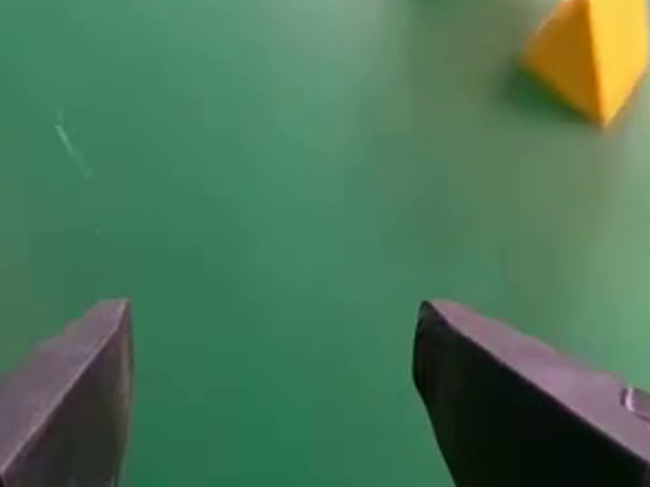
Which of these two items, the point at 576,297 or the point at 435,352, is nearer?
the point at 435,352

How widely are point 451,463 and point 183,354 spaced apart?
0.216ft

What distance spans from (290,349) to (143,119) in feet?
0.205

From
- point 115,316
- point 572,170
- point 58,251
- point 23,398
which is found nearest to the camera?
point 23,398

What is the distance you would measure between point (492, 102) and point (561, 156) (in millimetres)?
22

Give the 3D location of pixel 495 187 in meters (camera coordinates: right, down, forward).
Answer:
(0.041, -0.014, 0.186)

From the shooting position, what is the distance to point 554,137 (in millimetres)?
197

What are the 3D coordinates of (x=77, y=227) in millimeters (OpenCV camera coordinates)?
(-53, -4, 150)

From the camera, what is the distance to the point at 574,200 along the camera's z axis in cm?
19.1

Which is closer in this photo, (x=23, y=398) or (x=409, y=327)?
(x=23, y=398)

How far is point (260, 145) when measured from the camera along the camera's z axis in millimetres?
170

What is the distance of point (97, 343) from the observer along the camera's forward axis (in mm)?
86

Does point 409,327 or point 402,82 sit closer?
point 409,327

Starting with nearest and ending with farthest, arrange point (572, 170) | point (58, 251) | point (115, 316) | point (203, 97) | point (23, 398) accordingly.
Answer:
point (23, 398) < point (115, 316) < point (58, 251) < point (203, 97) < point (572, 170)

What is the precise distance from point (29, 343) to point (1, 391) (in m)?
0.072

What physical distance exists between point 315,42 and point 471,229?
6.1cm

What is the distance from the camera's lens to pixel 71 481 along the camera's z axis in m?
0.074

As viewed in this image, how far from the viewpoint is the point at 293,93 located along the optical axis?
0.583ft

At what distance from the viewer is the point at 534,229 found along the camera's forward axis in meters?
0.185

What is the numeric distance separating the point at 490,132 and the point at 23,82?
0.384 ft

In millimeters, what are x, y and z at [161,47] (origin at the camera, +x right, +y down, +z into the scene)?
(-40, -48, 171)

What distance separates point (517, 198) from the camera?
0.612 feet

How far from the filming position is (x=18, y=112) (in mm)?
154
